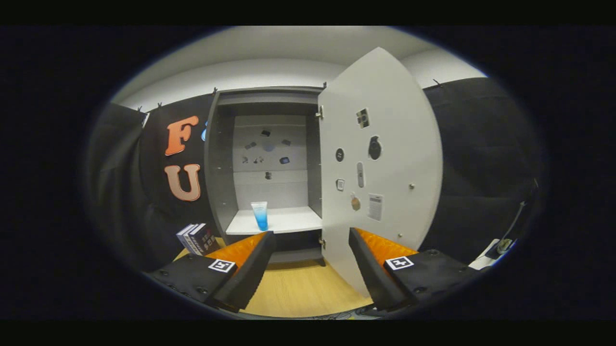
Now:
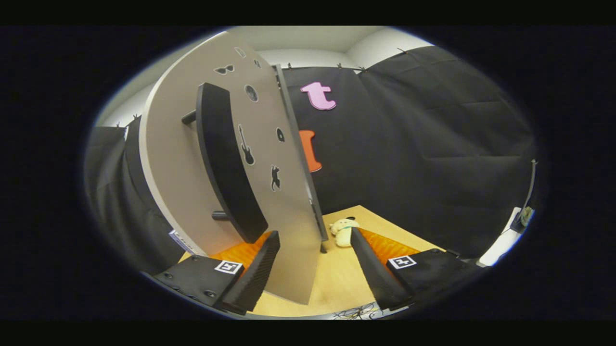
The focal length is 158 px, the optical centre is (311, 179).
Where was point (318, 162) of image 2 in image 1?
hidden
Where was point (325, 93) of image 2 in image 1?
hidden
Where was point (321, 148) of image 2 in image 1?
hidden
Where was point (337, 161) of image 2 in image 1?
hidden
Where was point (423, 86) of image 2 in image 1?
[441, 128]
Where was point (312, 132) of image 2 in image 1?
hidden
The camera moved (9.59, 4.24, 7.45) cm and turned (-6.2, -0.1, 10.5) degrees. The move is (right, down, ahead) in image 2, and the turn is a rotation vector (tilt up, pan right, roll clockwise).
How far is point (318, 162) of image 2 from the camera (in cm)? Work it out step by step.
Same point in image 1: hidden, so can't triangulate
Depth by eye ≈ 96.9 cm
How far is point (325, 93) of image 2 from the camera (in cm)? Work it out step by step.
Same point in image 1: hidden, so can't triangulate
Depth by eye ≈ 94.1 cm
